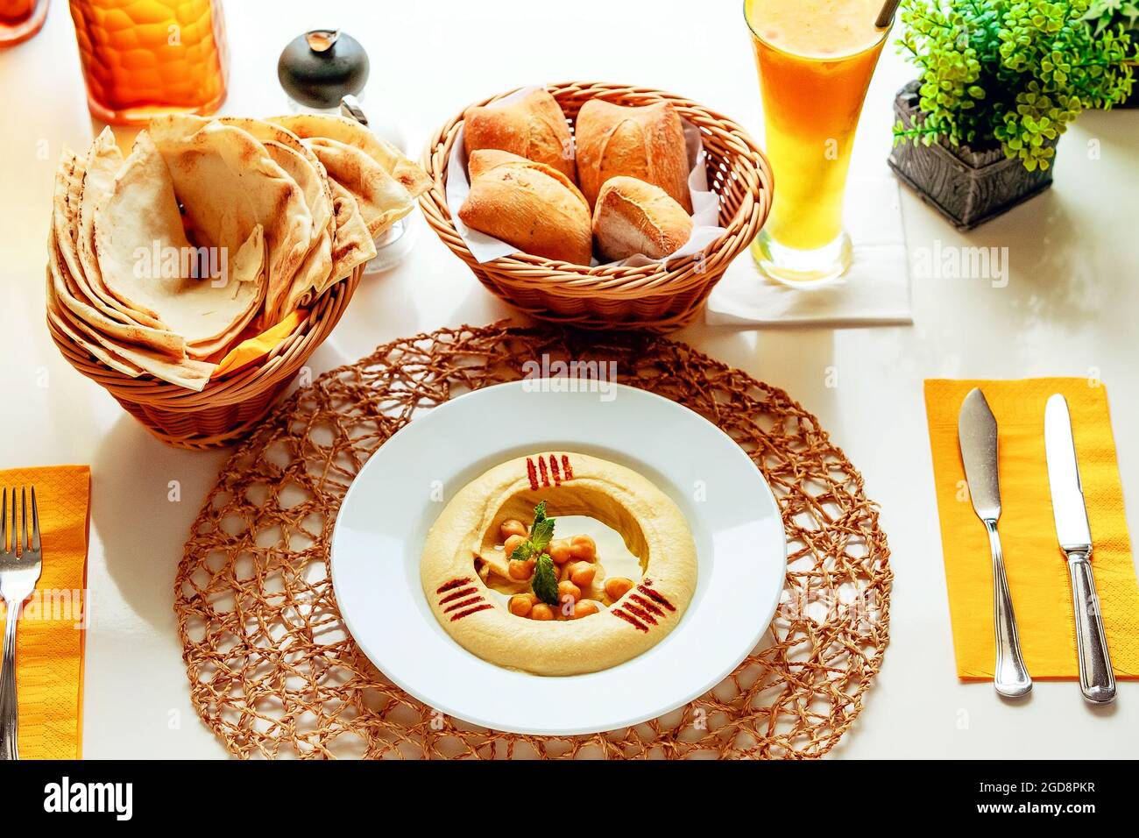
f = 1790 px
Depth to the woven round placemat at (357, 713), please. (Unit: mm) Just the number. -> 961
camera to the silver knife at (1077, 550) distance pls
(Unit: mm) Just the number. -> 1007
how far the wicker bread basket at (621, 284) from the silver knife at (1077, 550)
(Unit: mm) Just the number. -> 298
